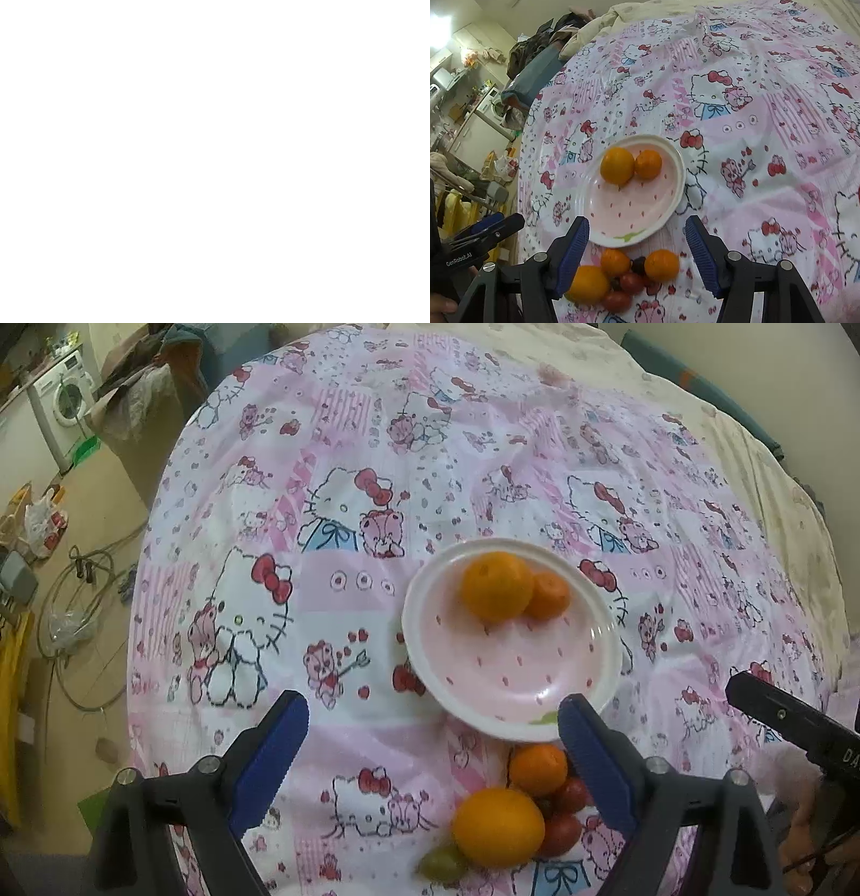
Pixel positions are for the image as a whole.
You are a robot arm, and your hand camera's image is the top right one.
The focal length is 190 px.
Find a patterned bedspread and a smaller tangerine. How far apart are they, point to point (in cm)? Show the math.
Patterned bedspread: pixel (783, 139), depth ≈ 20.4 cm
Smaller tangerine: pixel (648, 164), depth ≈ 28.6 cm
Difference across the image ≈ 18.9 cm
Depth difference = 28.6 − 20.4 = 8.2 cm
Distance = √(difference across the image² + depth difference²) = √(18.9² + 8.2²) = 20.6 cm
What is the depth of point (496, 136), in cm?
212.9
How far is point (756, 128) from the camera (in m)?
0.23
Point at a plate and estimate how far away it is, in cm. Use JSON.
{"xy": [677, 179], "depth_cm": 26.3}
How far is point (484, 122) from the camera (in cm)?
193.3
